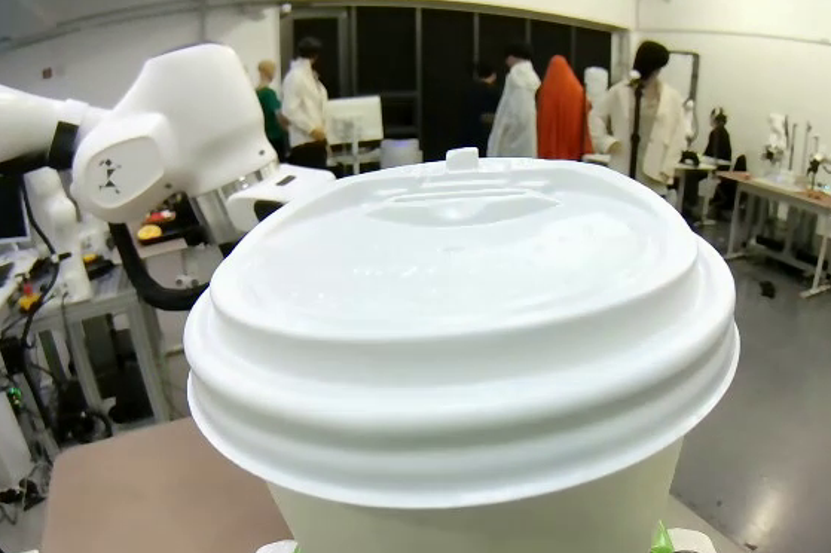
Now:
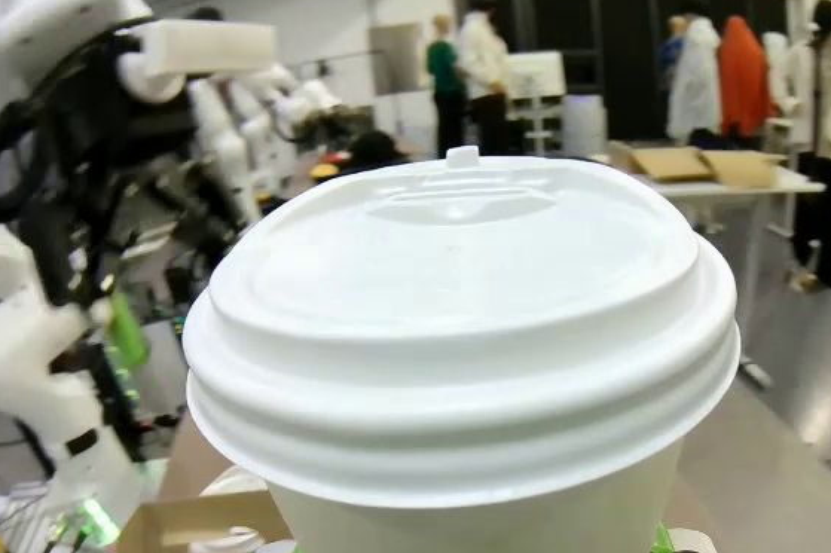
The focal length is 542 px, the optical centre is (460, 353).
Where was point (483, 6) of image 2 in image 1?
[308, 53]
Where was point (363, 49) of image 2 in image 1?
hidden
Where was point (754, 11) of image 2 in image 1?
[577, 48]
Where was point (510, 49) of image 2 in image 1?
[331, 95]
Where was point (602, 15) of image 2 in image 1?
[424, 57]
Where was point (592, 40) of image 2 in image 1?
[414, 82]
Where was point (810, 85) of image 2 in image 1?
[629, 125]
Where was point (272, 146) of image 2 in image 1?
[98, 203]
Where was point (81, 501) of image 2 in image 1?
out of view
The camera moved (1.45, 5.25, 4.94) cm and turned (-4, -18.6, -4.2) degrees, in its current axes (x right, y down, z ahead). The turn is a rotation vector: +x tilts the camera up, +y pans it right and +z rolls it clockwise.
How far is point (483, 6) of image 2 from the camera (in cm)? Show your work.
Same point in image 1: (308, 53)
Lens distortion: too large to triangulate
Estimated depth: about 363.1 cm
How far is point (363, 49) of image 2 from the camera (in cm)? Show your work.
Same point in image 1: hidden, so can't triangulate
Estimated depth: about 534.4 cm
